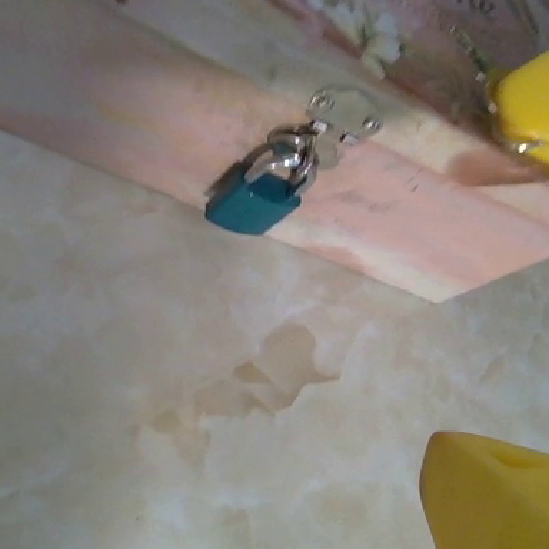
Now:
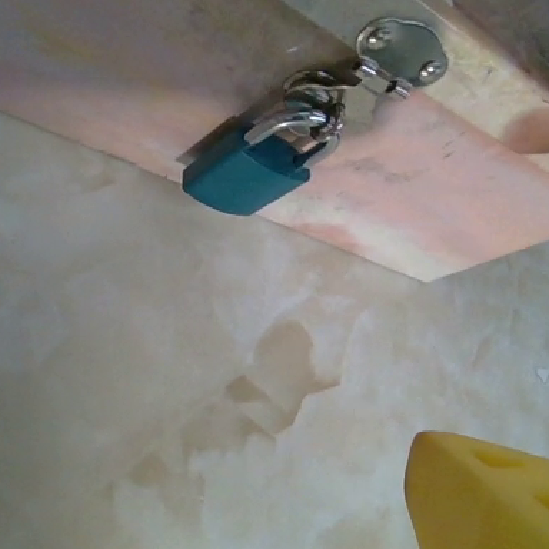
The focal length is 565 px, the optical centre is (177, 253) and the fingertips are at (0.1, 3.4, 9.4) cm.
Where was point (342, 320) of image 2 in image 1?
[346, 328]
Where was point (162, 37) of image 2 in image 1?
[178, 107]
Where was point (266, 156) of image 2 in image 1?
[264, 189]
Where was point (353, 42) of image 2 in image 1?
[308, 105]
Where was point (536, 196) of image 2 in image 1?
[502, 223]
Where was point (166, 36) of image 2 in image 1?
[181, 106]
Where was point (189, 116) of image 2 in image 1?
[205, 161]
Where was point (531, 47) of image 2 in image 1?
[468, 104]
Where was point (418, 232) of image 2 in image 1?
[410, 254]
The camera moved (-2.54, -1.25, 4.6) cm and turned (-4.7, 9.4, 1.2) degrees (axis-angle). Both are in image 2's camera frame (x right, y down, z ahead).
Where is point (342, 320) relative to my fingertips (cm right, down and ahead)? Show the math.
Match in image 1: (346, 328)
Lens distortion: small
Corrected for the turn = (346, 328) rotated by (4.7, -9.4, -1.2) degrees = (249, 277)
Disparity in x = 249 − 342 = -93 px
Pixels from centre = 249 − 177 = 72 px
Depth = (focal length × move right − pixels from centre × move ahead) ÷ disparity = (565 × (-2.54) − 72 × 4.6) ÷ (-93) = (-1435.1 − 331.2) ÷ (-93) = -1766.3 ÷ (-93) = 19.0 cm
Right of the camera = (x − centre x) × depth ÷ focal length = (342 − 177) × 19.0 ÷ 565 = 5.5 cm
Down from the camera = (y − centre y) × depth ÷ focal length = (320 − 253) × 19.0 ÷ 565 = 2.3 cm
Offset = (right, down, depth) − fingertips = (5.5, 2.3, 19.0) − (0.1, 3.4, 9.4) = (5.4, -1.1, 9.6) cm
If I closed now, would that point be between the fingertips? no
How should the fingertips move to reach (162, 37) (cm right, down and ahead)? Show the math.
Match in image 1: (178, 107)
Lens distortion: small
Corrected for the turn = (178, 107) rotated by (4.7, -9.4, -1.2) degrees = (80, 55)
Disparity in x = 80 − 162 = -82 px
Pixels from centre = 80 − 177 = -97 px
Depth = (focal length × move right − pixels from centre × move ahead) ÷ disparity = (565 × (-2.54) − (-97) × 4.6) ÷ (-82) = (-1435.1 − (-446.2)) ÷ (-82) = -988.9 ÷ (-82) = 12.1 cm
Right of the camera = (x − centre x) × depth ÷ focal length = (162 − 177) × 12.1 ÷ 565 = -0.3 cm
Down from the camera = (y − centre y) × depth ÷ focal length = (37 − 253) × 12.1 ÷ 565 = -4.6 cm
Offset = (right, down, depth) − fingertips = (-0.3, -4.6, 12.1) − (0.1, 3.4, 9.4) = (-0.4, -8.0, 2.7) cm
If I closed now, would that point be between the fingertips? no
